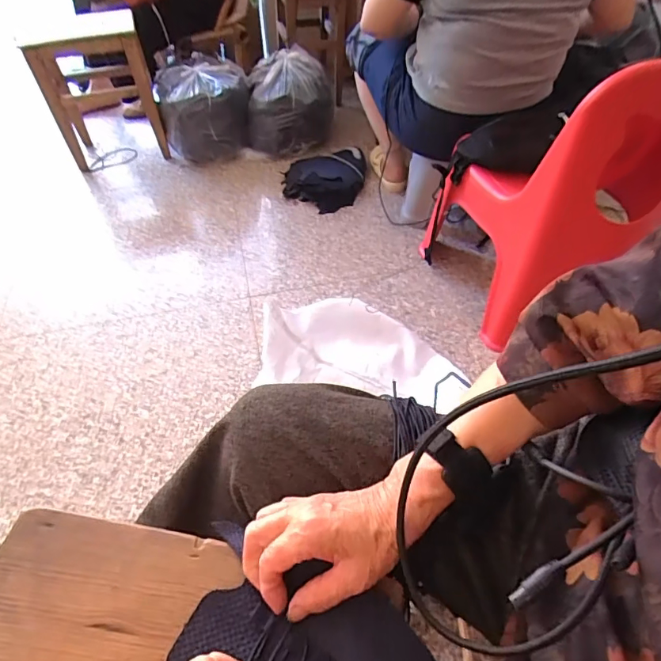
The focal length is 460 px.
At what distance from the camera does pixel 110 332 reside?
1.074 metres

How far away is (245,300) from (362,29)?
2.496 ft

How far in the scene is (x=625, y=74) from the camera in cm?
64.1

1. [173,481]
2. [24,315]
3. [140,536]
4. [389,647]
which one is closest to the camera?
[389,647]

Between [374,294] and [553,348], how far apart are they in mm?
826

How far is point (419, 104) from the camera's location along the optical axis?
43.25 inches

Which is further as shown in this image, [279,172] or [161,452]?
[279,172]

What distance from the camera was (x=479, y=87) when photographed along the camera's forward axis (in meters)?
0.998

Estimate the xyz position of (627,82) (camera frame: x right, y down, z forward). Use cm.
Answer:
(42.7, -35.7, 64.2)

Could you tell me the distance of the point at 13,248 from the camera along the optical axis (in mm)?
1377

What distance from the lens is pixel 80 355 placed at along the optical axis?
3.383 ft

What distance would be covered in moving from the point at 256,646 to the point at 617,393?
30.8 centimetres

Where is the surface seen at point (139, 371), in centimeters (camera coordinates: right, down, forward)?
(-41.7, 8.9, 100.0)

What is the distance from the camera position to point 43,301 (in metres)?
1.148

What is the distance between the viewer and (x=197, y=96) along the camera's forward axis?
142.9 centimetres

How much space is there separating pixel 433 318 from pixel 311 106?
0.887 meters

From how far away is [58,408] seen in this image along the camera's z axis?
938 millimetres

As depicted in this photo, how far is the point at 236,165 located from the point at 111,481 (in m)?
1.131

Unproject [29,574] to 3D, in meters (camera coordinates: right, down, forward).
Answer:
(-0.240, 0.194, 0.371)

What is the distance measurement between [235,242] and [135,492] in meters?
0.716

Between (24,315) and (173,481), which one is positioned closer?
(173,481)

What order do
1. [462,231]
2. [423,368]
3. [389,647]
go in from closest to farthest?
[389,647], [423,368], [462,231]
